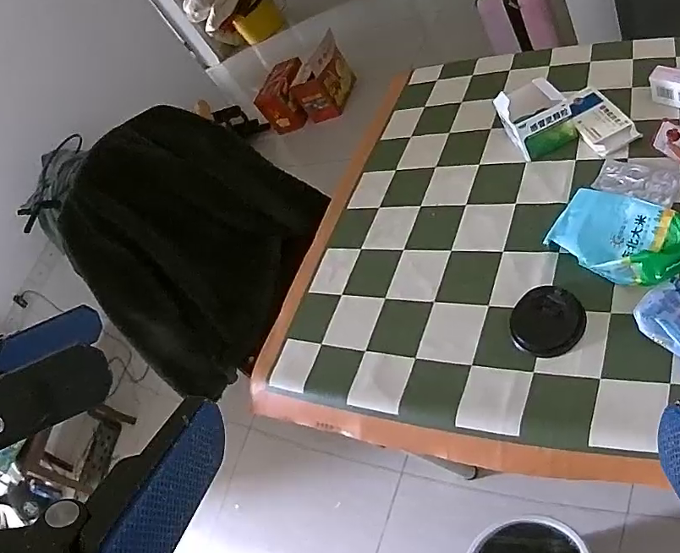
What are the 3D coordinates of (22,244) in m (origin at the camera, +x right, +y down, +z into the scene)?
(-1.429, -0.119, 2.025)

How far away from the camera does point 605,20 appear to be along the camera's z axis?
1175 millimetres

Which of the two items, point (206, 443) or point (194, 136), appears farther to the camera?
point (194, 136)

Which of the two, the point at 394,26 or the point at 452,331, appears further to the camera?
the point at 394,26

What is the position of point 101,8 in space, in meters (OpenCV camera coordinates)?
(-1.246, -1.277, 2.174)

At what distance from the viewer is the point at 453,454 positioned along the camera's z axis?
494 millimetres

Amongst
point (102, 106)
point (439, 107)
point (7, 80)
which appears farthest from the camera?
point (102, 106)

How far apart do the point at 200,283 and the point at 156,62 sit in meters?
1.906

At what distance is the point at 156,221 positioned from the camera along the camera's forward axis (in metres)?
1.097

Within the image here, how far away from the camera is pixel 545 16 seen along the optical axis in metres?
1.285

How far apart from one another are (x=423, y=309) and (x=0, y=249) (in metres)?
2.090

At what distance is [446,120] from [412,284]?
29.0cm

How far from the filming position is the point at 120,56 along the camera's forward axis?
2.314 m

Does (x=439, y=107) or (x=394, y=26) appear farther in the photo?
(x=394, y=26)

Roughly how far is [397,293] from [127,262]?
699 mm

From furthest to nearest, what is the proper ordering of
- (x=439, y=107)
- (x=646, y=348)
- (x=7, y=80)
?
(x=7, y=80) > (x=439, y=107) > (x=646, y=348)

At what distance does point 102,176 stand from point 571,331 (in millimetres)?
1019

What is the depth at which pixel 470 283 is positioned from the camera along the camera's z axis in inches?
22.18

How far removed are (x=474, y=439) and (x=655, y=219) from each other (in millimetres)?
275

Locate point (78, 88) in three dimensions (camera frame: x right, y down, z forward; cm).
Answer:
(-127.8, -84.9, 215.5)

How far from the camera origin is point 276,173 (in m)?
1.235

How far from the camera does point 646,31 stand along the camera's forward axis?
1.033 meters

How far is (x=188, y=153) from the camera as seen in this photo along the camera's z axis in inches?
44.61
